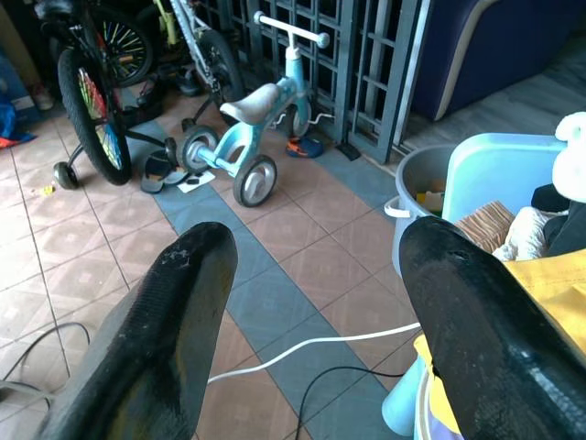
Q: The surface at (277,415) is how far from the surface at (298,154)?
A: Looks like 756 millimetres.
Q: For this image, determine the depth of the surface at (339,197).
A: Roughly 1083 millimetres from the viewpoint.
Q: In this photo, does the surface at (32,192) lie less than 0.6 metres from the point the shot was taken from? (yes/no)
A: no
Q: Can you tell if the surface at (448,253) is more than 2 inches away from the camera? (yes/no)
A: yes
